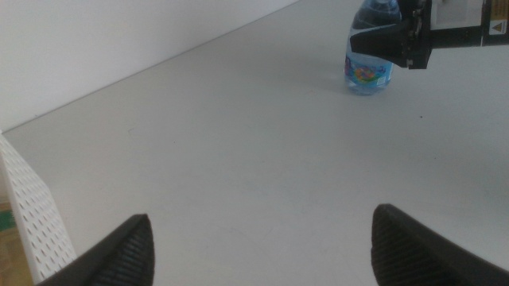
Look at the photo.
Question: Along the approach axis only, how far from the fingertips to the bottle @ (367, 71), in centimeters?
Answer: 37.8

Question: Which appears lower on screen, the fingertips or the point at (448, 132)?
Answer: the fingertips

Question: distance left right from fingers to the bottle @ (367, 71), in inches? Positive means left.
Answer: -5.8

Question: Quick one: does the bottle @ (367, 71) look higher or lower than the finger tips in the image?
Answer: higher

